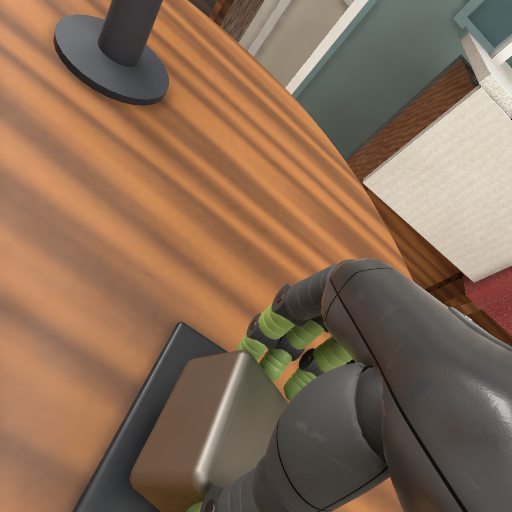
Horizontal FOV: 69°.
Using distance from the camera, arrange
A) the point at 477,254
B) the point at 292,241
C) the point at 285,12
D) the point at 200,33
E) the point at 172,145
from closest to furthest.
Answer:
1. the point at 172,145
2. the point at 292,241
3. the point at 200,33
4. the point at 477,254
5. the point at 285,12

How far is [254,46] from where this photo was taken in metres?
1.92

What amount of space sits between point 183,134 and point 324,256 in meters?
0.20

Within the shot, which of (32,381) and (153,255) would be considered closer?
(32,381)

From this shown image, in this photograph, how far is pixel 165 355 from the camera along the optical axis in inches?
9.59

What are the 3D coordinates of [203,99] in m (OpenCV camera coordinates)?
(-0.061, -0.183, 0.431)

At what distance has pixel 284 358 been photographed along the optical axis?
0.659 ft

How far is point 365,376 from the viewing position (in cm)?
9.5

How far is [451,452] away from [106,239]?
0.25m

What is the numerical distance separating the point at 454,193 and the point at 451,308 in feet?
4.37

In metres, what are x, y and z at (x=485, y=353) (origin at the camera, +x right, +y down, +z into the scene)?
(0.049, 0.021, 0.079)

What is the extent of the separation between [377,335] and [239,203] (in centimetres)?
29.2

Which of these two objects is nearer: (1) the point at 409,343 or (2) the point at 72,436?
(1) the point at 409,343

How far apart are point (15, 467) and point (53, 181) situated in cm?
18.2

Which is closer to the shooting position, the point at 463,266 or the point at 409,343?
the point at 409,343

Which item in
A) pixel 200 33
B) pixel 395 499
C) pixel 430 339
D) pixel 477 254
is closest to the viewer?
pixel 430 339

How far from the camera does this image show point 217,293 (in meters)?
0.30

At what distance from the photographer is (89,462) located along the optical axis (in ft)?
0.65

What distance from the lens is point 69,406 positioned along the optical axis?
0.20m

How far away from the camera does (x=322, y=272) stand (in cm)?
15.4

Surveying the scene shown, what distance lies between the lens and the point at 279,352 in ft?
0.66

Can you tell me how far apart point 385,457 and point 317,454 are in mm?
17

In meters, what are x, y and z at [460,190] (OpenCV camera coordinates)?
(0.691, -0.221, 1.245)
